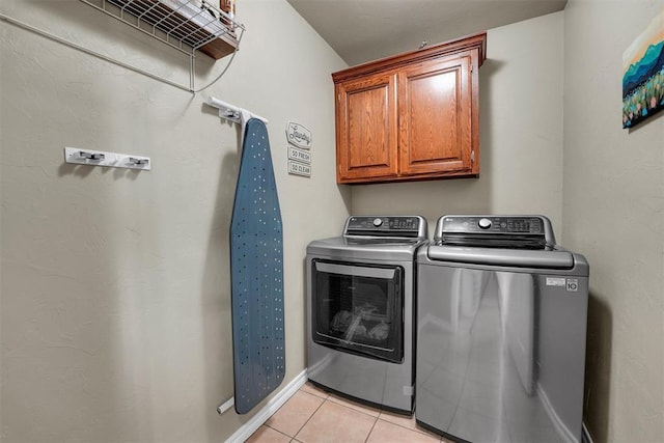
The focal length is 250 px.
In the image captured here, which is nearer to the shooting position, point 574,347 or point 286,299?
point 574,347

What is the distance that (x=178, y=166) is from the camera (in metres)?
1.05

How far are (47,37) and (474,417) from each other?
2.19 m

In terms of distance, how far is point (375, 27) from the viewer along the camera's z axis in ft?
6.03

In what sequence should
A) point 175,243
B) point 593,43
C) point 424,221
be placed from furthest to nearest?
point 424,221 > point 593,43 > point 175,243

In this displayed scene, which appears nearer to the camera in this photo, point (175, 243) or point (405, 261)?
point (175, 243)

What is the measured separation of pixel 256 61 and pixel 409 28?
119cm

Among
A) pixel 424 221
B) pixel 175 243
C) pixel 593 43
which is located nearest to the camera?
pixel 175 243

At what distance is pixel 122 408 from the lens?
88cm

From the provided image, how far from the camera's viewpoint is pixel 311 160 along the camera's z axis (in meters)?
1.87

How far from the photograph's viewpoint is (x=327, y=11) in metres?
1.70

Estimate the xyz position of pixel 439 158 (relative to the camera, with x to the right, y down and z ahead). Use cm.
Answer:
(75, -44, 176)

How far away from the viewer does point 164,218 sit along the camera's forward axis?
3.28 feet

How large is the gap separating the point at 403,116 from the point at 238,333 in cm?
174

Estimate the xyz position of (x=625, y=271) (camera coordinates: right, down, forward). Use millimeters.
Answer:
(1142, 194, 989)

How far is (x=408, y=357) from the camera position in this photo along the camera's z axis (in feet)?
4.69

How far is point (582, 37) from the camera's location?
1.39 metres

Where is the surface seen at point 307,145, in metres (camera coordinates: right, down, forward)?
(-0.17, -0.54, 1.81)

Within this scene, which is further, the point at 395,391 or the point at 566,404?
the point at 395,391

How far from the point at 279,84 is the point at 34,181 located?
124cm

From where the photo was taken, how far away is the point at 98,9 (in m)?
0.81

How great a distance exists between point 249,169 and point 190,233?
0.40 m

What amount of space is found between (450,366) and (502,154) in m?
1.54
